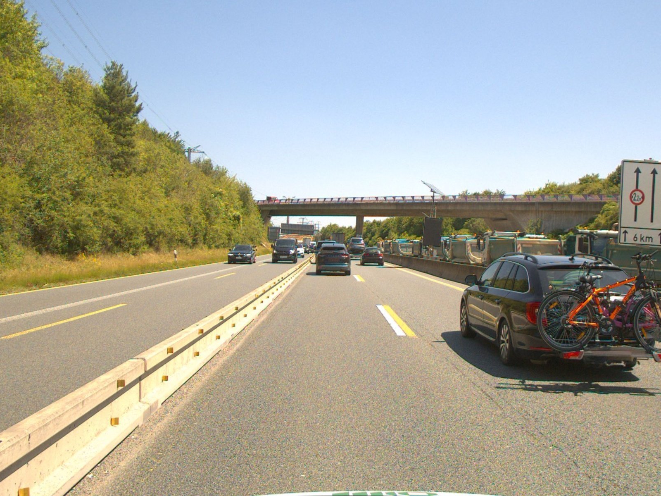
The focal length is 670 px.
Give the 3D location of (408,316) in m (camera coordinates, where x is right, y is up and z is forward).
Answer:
(1.71, -1.44, 14.59)

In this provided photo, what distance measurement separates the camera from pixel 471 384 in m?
7.48

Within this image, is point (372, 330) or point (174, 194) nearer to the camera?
point (372, 330)

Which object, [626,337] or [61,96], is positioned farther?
[61,96]

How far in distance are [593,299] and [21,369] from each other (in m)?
6.62

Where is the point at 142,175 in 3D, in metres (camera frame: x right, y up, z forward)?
(-16.46, 6.04, 59.05)

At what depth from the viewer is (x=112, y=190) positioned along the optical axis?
3959 cm

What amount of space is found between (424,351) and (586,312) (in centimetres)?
303

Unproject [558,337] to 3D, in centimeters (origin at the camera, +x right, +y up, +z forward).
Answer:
(246, -92, 711)

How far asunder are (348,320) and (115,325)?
4561 millimetres

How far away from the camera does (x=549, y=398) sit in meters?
7.06

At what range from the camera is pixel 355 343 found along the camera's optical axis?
34.8 feet

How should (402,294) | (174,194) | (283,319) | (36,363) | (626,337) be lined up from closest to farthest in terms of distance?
(626,337), (36,363), (283,319), (402,294), (174,194)

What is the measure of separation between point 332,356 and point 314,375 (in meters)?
1.35

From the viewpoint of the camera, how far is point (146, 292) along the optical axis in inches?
807

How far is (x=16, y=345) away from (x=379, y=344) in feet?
17.5

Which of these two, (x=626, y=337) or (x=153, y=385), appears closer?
(x=153, y=385)

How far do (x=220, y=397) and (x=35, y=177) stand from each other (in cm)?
2711

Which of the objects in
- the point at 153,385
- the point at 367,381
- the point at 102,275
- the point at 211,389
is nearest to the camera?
the point at 153,385

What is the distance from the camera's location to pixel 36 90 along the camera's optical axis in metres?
37.6

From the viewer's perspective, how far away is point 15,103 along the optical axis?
32232mm

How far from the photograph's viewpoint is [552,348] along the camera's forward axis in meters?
7.44

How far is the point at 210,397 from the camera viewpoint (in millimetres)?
6814
